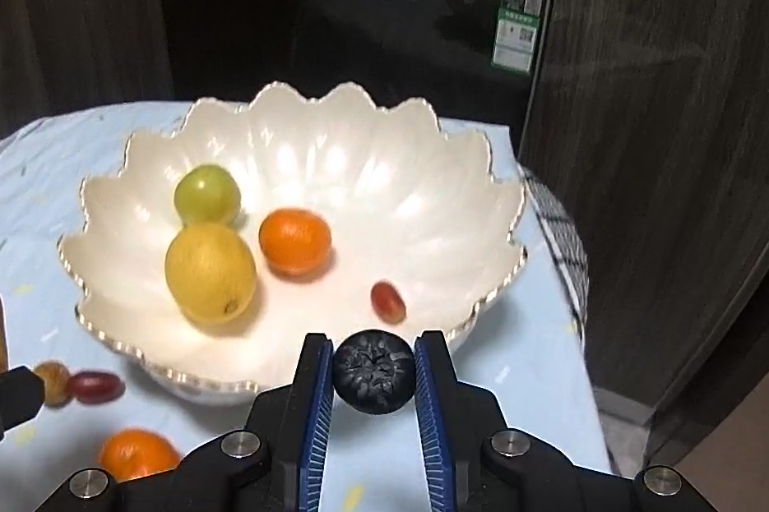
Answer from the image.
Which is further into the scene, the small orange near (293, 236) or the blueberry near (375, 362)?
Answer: the small orange
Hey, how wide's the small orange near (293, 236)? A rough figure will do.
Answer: approx. 5 centimeters
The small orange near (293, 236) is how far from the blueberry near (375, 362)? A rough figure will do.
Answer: approx. 20 centimeters
